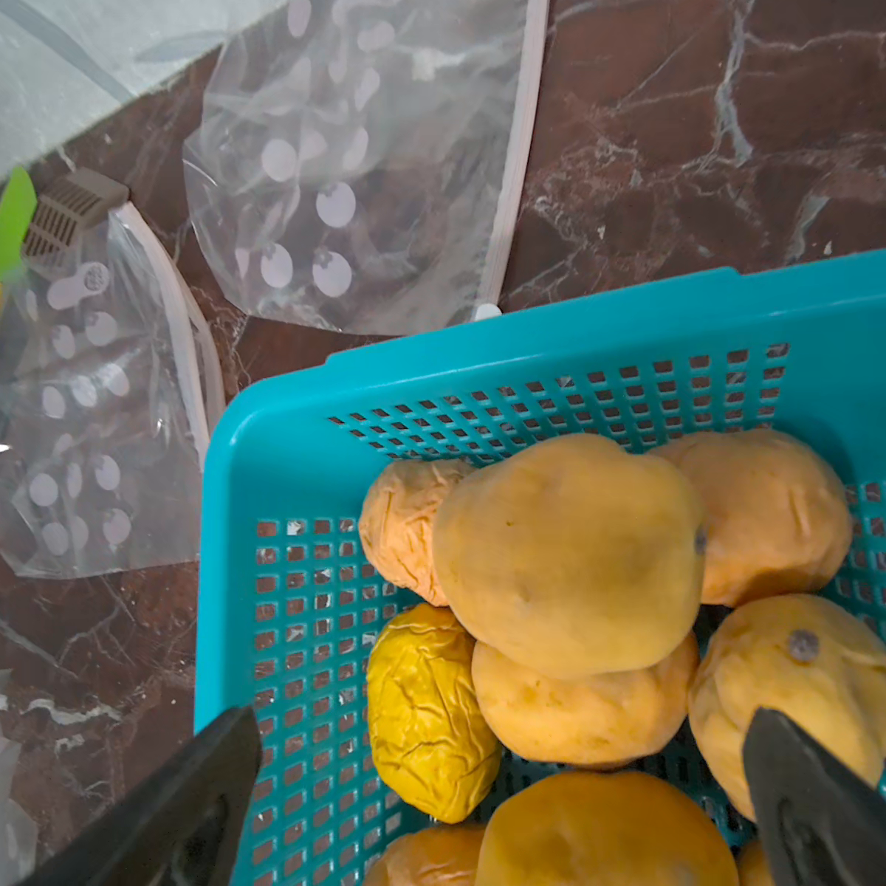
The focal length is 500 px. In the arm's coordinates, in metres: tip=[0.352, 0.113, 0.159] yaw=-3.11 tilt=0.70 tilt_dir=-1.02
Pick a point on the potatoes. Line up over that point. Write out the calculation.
Potatoes: at (573, 554)
Spot straight below the gripper: (569, 661)
Error right in the picture ~ 0.003 m
Error up in the picture ~ 0.029 m
Picture right, in the arm's axes = (cos(yaw), sin(yaw)) = (cos(-3.11), sin(-3.11)) = (-1.000, -0.032)
Picture up, in the arm's axes = (-sin(yaw), cos(yaw)) = (0.032, -1.000)
Move = error right * picture right + error up * picture up = 0.003 * (-1.000, -0.032) + 0.029 * (0.032, -1.000) = (-0.002, -0.029) m
Target = tip + move = (0.352, 0.113) + (-0.002, -0.029) = (0.350, 0.084) m
Distance to move = sqrt((-0.002)**2 + (-0.029)**2) = 0.029 m
Lined up before moving (within 0.02 m)? 0.029 >= 0.02, so no
